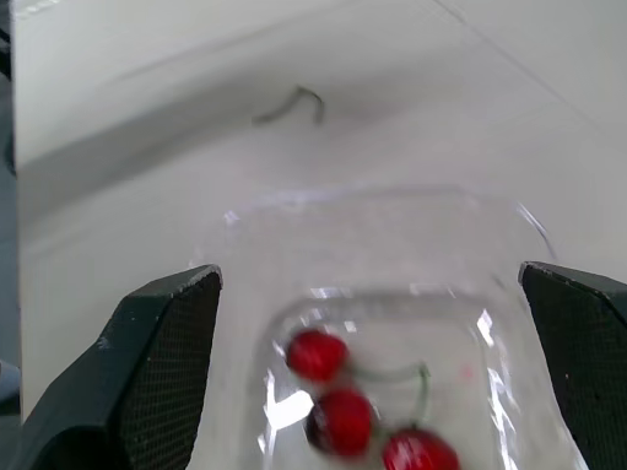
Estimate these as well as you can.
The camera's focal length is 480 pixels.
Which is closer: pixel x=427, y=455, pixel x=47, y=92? Pixel x=427, y=455.
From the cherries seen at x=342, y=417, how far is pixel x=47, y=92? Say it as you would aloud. Seventeen inches.
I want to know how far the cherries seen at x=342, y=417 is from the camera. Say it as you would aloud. Eight inches.
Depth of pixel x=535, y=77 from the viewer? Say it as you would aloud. Fourteen inches.
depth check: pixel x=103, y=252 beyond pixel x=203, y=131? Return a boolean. False
